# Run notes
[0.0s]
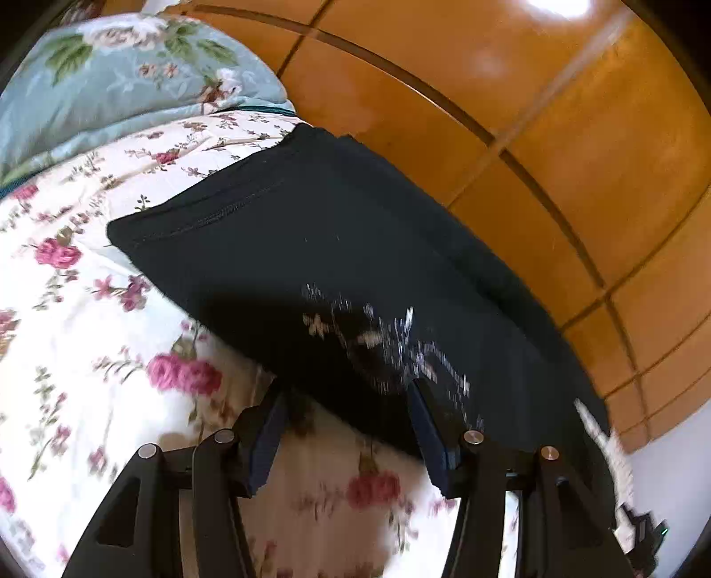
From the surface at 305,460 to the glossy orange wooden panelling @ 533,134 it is 50.6 centimetres.
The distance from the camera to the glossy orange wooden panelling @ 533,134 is 29.8 centimetres.
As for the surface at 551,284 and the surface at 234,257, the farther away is the surface at 551,284.
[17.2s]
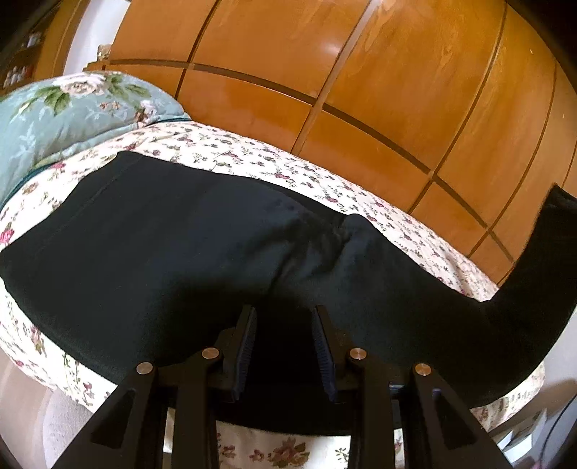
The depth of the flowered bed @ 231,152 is 37.2 centimetres.
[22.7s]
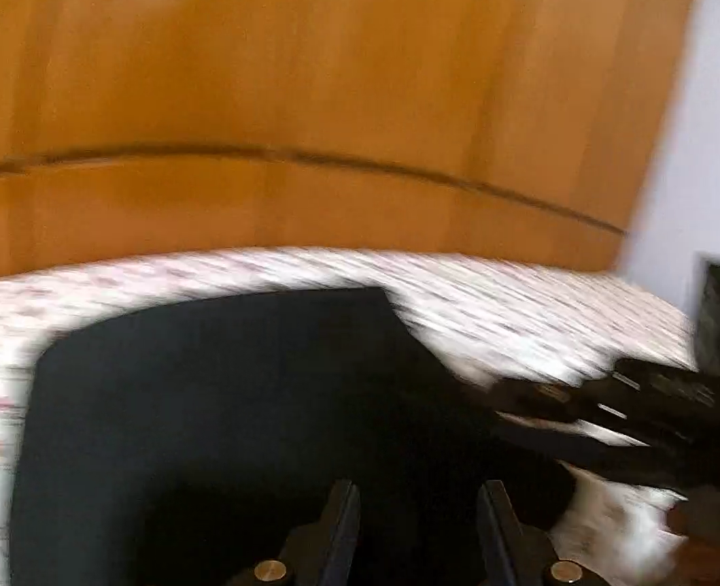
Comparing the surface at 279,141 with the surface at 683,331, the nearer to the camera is the surface at 279,141.
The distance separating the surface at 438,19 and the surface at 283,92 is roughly 29.2 centimetres.
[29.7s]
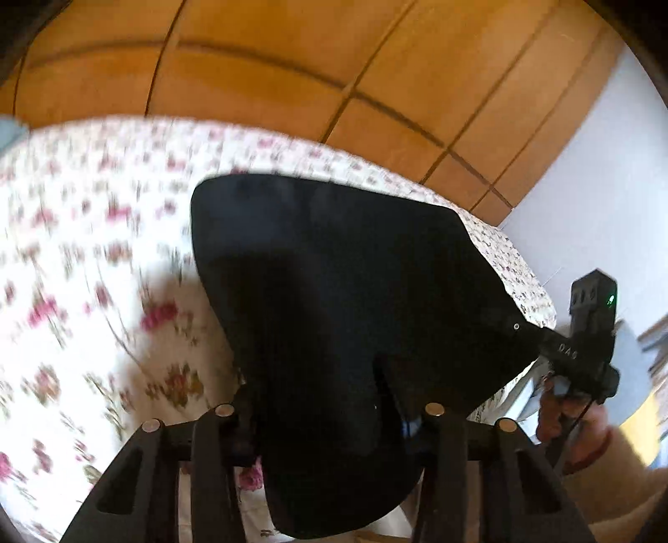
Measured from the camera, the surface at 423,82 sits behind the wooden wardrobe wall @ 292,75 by 6.9 centimetres.
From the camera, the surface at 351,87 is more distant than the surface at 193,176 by 16.3 centimetres.
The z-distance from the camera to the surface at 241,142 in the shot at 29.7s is 36.1 centimetres.
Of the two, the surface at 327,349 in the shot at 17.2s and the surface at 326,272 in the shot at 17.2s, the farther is the surface at 326,272 in the shot at 17.2s.
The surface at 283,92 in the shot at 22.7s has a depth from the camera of 56.1 centimetres.
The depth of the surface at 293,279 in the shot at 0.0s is 14.4 centimetres.
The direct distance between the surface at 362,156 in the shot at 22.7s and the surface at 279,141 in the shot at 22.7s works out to 14.2 centimetres.
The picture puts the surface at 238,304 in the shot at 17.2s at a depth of 13.4 centimetres.
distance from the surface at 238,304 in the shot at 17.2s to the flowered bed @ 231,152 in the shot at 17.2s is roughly 32.8 centimetres
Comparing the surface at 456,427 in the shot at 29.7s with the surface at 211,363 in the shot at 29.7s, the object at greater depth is the surface at 211,363 in the shot at 29.7s.
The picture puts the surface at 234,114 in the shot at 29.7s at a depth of 40.1 centimetres.
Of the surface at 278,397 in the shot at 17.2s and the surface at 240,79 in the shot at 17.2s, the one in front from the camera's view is the surface at 278,397 in the shot at 17.2s.
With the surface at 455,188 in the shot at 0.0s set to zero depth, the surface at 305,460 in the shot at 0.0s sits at -31.0 centimetres.
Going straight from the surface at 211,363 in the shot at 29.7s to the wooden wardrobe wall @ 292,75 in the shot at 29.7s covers 51.6 centimetres.
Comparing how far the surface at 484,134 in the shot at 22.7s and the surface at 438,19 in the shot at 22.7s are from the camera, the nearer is the surface at 438,19 in the shot at 22.7s.
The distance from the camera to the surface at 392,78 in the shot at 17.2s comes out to 38.6 centimetres.
